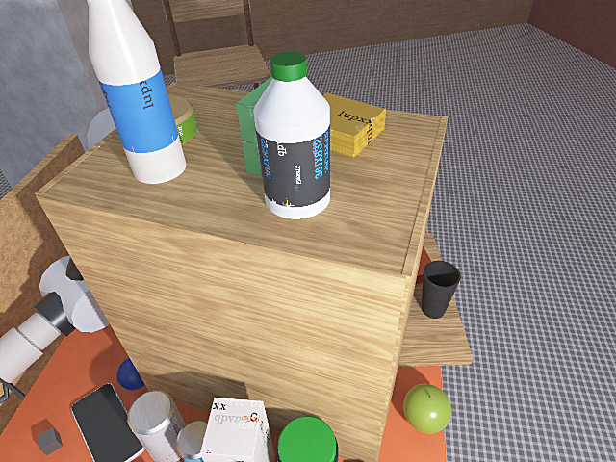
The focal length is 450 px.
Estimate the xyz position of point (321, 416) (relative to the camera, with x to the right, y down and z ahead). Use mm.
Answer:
(19, 258, 620)

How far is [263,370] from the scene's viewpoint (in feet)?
1.918

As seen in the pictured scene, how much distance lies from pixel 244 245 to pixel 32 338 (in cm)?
52.2

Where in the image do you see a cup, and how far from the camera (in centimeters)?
(436,294), 82.3 centimeters

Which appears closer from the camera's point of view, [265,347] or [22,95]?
[265,347]

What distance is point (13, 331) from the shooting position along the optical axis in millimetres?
724

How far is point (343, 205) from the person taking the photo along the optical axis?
0.455 meters

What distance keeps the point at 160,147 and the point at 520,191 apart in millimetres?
2014

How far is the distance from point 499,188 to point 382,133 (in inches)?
70.18

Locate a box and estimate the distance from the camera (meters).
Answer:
(237, 432), 0.547 meters

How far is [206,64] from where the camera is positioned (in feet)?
7.221

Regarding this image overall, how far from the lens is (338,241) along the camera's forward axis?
0.418m

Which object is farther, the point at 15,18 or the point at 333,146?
the point at 15,18

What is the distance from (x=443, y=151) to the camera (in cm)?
237.8

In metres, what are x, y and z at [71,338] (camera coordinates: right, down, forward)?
(-0.469, 0.213, 0.883)

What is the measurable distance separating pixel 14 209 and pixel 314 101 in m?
0.710

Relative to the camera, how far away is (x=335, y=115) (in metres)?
0.534

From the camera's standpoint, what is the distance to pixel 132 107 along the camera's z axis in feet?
1.418

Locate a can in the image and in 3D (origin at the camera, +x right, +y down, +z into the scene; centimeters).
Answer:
(157, 424), at (-21.2, 27.3, 62.6)

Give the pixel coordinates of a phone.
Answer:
(106, 426)

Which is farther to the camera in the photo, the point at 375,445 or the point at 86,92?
the point at 86,92
